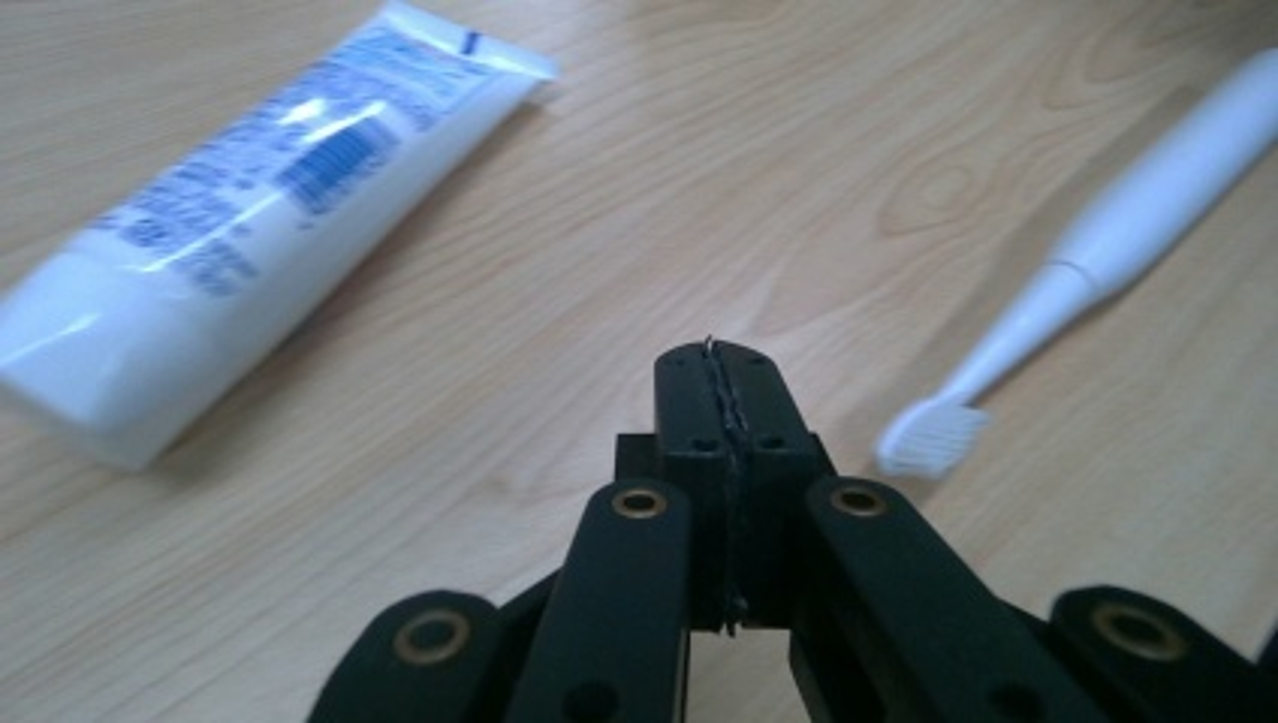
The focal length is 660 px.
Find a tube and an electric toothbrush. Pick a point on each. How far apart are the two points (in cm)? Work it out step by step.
Tube: pixel (257, 212), depth ≈ 13.5 cm
Electric toothbrush: pixel (1089, 254), depth ≈ 17.5 cm
Gap in the image plane ≈ 20.1 cm
Depth gap = 17.5 − 13.5 = 4.0 cm
Straight-line distance = √(gap in the image plane² + depth gap²) = √(20.1² + 4.0²) = 20.5 cm
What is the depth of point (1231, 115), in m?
0.20
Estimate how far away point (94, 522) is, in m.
0.14
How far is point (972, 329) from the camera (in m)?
0.18
